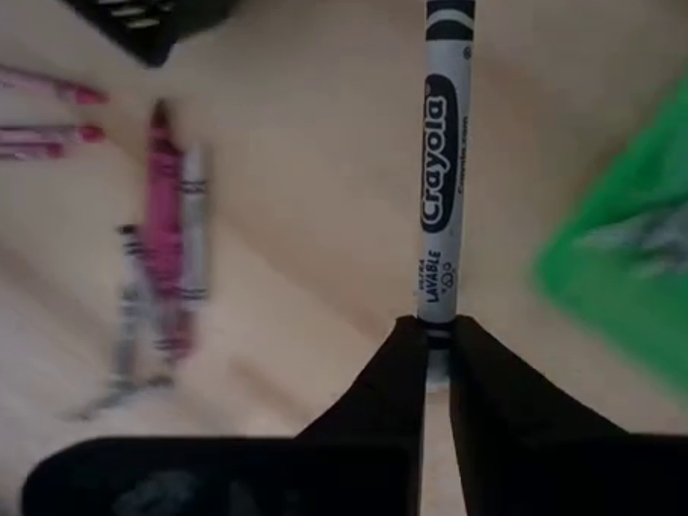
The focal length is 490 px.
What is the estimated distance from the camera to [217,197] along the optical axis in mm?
249

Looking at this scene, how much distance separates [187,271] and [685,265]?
0.23 meters

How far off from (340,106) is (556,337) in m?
0.14

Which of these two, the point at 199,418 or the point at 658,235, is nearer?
the point at 658,235

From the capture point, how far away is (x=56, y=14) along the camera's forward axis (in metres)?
0.24

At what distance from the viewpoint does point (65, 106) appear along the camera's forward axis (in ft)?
0.85

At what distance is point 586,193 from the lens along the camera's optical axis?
0.610ft

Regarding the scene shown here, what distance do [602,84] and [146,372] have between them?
0.969ft

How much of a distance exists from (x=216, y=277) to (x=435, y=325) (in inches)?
7.50

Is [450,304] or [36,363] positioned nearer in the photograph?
[450,304]

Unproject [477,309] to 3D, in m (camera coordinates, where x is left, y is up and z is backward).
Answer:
(-0.062, -0.024, -0.221)

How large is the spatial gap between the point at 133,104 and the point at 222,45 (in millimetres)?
59

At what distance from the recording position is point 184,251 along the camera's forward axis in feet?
0.86

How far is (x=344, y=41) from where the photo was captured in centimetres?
19.9

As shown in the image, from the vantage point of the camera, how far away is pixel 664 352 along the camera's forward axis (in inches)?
7.76

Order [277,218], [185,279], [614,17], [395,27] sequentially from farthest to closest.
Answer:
[185,279], [277,218], [395,27], [614,17]

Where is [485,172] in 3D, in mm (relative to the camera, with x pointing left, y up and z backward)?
(-59, 36, -198)

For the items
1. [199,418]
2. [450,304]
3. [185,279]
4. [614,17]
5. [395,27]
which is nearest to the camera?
[450,304]

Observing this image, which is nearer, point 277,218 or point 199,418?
point 277,218

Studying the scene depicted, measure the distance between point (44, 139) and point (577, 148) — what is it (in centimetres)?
25.9

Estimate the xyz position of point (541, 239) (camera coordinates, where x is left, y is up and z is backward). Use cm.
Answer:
(-8.4, 0.8, -19.9)

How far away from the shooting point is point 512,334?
0.22m

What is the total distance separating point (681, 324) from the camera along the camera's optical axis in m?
0.19
